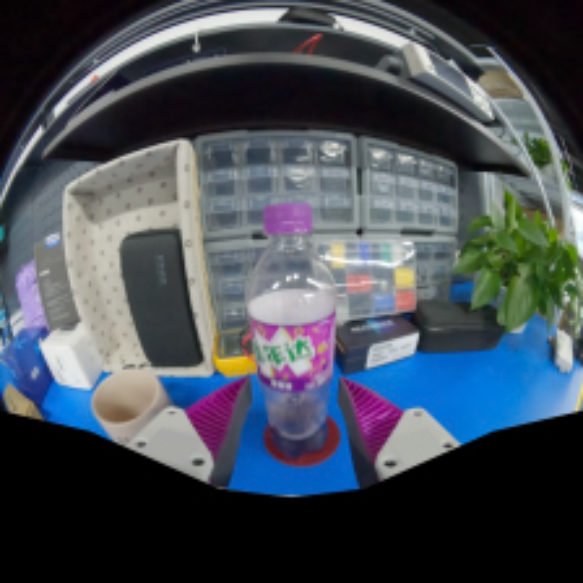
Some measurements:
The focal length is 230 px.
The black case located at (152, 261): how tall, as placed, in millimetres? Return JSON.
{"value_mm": 222}
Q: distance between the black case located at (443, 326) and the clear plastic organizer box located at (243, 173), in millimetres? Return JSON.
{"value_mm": 415}
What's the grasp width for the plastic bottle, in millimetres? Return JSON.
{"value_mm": 51}
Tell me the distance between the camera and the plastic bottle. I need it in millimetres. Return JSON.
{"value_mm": 123}
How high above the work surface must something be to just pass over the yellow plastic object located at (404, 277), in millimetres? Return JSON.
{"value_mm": 129}
